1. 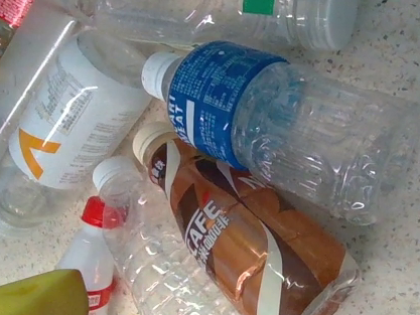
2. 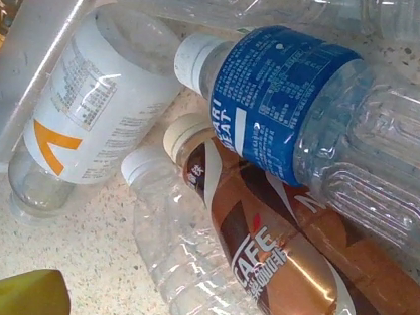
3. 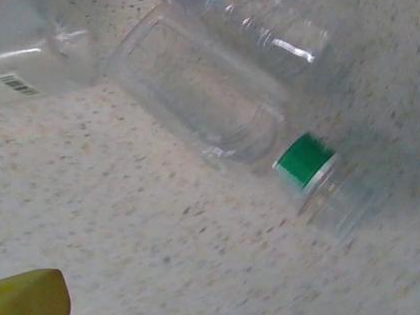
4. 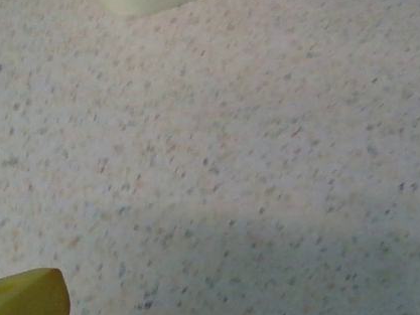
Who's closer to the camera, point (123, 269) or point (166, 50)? Point (123, 269) is closer.
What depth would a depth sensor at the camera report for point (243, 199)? Point (243, 199) sits about 18.9 cm away.
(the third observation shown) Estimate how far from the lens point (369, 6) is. 25.3 cm or so.
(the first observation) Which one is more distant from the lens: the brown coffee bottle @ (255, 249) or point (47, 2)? Point (47, 2) is the farther one.
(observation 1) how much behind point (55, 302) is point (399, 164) Roughly 8.7 cm.
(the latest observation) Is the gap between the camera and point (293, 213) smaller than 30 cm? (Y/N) Y
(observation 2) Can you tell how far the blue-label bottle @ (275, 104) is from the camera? Approximately 14.9 cm.
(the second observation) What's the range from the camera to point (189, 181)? 22.0 cm, roughly.
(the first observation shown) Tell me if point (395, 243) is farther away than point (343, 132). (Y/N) Y
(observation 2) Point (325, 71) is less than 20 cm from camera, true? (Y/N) Y
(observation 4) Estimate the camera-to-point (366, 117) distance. Looks like 21.6 cm.
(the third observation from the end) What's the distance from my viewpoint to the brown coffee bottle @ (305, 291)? 15.3 cm or so.
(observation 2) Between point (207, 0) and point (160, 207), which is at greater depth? Point (160, 207) is farther.
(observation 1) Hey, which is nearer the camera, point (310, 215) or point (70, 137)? Point (310, 215), by the look of it.
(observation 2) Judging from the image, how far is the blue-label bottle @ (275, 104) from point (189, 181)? About 8.7 cm, straight-line.
